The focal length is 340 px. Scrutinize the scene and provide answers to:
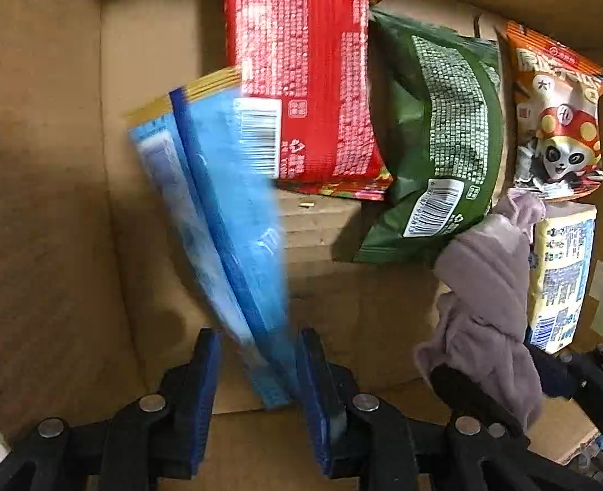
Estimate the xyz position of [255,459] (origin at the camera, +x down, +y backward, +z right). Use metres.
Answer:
(0.103, -0.141, -0.019)

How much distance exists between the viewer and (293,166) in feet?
0.356

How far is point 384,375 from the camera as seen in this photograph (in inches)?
7.06

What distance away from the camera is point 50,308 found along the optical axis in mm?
80

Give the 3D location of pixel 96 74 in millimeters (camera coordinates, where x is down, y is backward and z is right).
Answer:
(-68, -104, -78)

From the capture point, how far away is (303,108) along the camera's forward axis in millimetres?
102

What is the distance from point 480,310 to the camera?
111mm

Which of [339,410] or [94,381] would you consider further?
[94,381]

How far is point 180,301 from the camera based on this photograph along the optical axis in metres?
0.140

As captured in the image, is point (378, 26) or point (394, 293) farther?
point (394, 293)

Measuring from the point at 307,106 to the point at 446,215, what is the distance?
0.068m

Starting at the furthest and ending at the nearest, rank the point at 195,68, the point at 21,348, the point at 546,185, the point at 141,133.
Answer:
the point at 546,185
the point at 195,68
the point at 141,133
the point at 21,348

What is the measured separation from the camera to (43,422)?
0.054 m

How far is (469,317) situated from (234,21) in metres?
0.131

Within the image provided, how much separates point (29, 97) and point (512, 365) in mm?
186

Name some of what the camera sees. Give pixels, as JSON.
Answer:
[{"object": "blurred blue snack packet", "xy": [217, 226]}]

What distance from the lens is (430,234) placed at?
0.429ft

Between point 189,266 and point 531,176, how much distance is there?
7.18 inches
